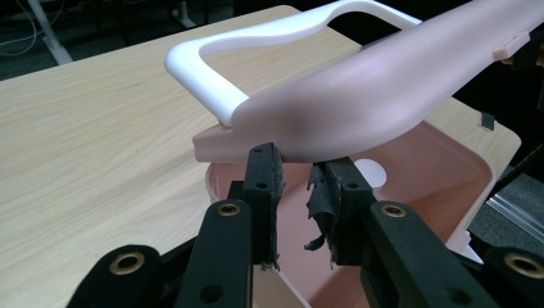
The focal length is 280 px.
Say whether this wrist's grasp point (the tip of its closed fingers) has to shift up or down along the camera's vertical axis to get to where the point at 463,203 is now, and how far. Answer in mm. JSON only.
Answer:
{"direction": "down", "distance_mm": 36}

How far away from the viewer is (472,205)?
0.21 metres

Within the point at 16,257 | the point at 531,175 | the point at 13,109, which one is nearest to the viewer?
the point at 16,257

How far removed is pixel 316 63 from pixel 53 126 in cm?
45.3

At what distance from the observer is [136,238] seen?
0.29 m

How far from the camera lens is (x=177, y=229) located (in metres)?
0.31

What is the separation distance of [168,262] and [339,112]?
0.06 metres

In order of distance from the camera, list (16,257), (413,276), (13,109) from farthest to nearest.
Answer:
(13,109)
(16,257)
(413,276)

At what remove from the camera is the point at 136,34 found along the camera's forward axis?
167.7 cm

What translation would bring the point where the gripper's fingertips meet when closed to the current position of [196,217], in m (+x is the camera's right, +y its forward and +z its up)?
(-0.095, 0.204, -0.065)

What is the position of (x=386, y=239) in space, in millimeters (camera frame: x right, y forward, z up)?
(26, 62, -19)

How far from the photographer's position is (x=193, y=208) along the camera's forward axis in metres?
0.33

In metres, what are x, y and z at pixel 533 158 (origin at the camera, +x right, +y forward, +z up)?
(0.330, 0.349, -0.006)

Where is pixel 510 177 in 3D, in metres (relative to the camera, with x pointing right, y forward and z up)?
(0.328, 0.381, -0.033)

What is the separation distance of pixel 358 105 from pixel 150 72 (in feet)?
1.56

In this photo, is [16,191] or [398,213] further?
[16,191]

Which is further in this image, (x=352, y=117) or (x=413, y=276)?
(x=352, y=117)

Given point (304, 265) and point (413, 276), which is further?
point (304, 265)

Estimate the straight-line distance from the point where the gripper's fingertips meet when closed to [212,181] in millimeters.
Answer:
112

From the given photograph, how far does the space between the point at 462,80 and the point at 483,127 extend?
448mm

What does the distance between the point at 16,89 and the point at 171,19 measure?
5.423 ft

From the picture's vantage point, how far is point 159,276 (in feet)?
0.20

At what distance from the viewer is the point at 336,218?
0.08 m

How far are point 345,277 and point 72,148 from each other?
37.1cm

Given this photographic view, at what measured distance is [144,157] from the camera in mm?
362

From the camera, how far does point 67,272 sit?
266 mm

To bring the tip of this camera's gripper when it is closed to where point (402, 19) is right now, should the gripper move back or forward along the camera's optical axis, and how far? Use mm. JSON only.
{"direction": "forward", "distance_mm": 132}
